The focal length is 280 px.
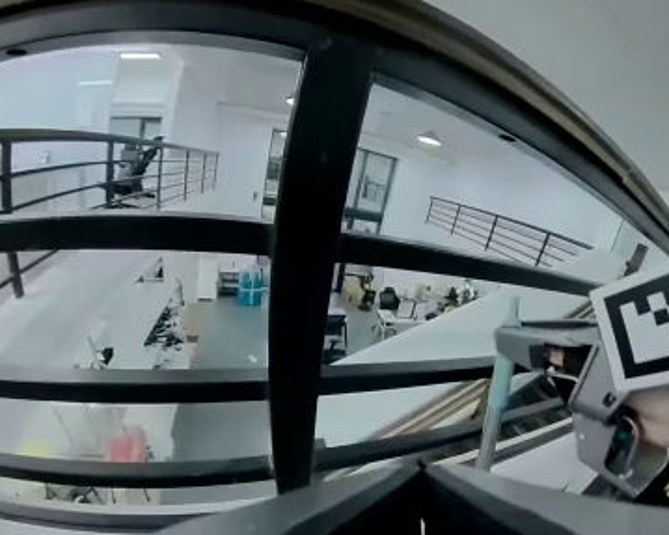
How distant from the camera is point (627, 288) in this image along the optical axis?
10.3 cm

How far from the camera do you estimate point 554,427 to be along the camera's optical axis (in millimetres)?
679

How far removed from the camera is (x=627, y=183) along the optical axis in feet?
0.988

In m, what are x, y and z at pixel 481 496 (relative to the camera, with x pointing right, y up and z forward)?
(0.040, -0.067, 0.057)

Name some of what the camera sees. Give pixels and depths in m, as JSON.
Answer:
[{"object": "pole", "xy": [492, 412], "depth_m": 0.245}]

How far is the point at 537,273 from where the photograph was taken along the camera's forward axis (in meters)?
0.351

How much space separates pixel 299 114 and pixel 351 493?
0.253 metres

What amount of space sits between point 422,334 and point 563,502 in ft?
7.491

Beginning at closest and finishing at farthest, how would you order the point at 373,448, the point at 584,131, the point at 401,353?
the point at 584,131 < the point at 373,448 < the point at 401,353

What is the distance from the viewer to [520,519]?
4.2 centimetres

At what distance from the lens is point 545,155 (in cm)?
27.9

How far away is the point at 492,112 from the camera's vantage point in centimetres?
24.8

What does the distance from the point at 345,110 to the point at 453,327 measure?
7.651 ft

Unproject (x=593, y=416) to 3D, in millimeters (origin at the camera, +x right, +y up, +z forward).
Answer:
(159, -89, 111)

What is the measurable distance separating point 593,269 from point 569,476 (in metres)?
2.983

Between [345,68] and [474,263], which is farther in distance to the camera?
[474,263]

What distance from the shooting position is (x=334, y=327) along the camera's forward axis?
17.838 ft

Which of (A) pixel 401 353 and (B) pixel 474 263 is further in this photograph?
(A) pixel 401 353
